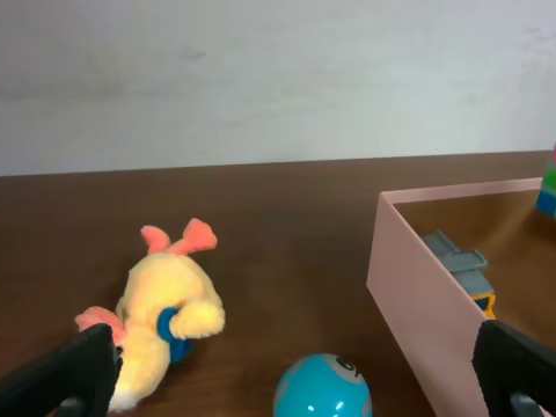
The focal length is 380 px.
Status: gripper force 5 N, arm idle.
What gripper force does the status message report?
5 N
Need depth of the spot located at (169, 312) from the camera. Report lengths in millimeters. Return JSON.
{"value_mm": 271}
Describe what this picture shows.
A yellow and pink plush toy and a shiny blue rounded object lie on a dark brown surface beside a pink-sided box with a few items in it, with black gripper fingers at the edges.
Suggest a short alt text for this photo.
Gripper's view of a plush toy, a glossy blue object and an open box on a brown tabletop.
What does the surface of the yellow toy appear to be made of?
It seems to be made of soft plush fabric.
